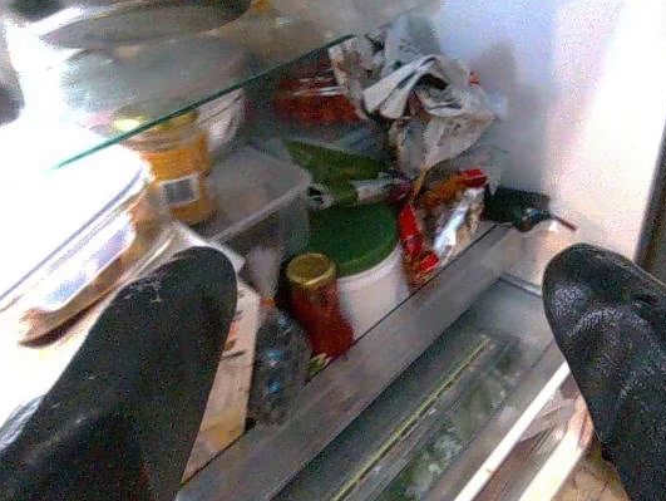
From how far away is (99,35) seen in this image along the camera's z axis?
0.30 metres

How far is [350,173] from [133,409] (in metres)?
0.42

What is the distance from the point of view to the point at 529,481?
0.68 meters

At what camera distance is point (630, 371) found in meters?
0.07

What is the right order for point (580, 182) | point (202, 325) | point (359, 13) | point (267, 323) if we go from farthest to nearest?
point (580, 182), point (267, 323), point (359, 13), point (202, 325)

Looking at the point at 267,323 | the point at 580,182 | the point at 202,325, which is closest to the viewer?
the point at 202,325

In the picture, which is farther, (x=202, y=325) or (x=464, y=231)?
(x=464, y=231)

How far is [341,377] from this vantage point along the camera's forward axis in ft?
1.54

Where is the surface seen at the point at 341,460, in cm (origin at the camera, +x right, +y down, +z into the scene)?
(0.9, 20.1, 49.6)

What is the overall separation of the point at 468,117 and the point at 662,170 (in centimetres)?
17.3

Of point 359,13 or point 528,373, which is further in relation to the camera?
point 528,373

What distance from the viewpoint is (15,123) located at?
10.76 inches

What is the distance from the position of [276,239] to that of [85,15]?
0.680ft

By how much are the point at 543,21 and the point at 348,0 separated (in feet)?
0.80

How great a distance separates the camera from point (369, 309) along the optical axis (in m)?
0.47

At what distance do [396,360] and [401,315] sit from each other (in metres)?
0.06

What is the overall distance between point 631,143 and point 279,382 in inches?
14.21

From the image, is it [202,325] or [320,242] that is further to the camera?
[320,242]

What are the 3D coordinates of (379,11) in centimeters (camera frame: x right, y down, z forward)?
(2.6, -13.1, 28.2)

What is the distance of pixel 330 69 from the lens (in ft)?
1.66

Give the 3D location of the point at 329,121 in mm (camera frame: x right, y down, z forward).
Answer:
(-3, -133, 530)

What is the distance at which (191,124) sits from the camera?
15.67 inches

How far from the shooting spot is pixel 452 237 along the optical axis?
1.602 feet
